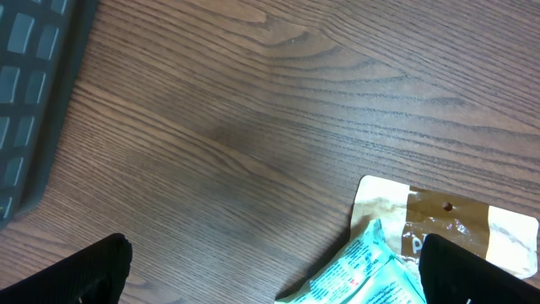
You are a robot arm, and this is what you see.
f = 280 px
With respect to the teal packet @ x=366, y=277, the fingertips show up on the left side of the frame.
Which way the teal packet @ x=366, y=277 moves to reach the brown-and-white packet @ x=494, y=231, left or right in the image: right.
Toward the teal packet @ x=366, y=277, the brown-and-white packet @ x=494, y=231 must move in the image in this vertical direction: down.
